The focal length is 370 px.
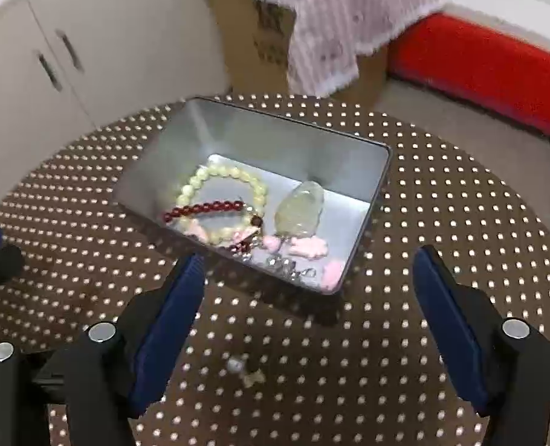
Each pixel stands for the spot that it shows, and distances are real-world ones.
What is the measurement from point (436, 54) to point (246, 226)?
1.129 m

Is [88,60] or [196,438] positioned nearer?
[196,438]

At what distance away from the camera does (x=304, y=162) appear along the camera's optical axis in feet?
0.822

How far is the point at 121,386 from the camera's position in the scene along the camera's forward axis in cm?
7.0

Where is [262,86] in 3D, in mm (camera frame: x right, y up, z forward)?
(-46, 443, 1157)

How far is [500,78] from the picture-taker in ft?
3.244

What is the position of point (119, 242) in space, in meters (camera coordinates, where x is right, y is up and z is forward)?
(-0.121, -0.018, 0.275)

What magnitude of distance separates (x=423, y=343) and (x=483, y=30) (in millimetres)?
1106

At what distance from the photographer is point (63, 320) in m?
0.248

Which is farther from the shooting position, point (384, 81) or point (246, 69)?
point (384, 81)

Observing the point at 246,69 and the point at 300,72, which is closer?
the point at 300,72

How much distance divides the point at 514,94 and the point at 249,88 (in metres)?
0.912

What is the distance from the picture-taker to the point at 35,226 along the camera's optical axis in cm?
29.3

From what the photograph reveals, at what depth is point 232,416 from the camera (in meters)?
0.204

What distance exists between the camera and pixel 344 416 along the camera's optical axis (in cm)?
19.6

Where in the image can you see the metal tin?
[362, 215]

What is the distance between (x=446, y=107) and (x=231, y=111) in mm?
1230

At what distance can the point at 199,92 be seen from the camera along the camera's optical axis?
1.168m
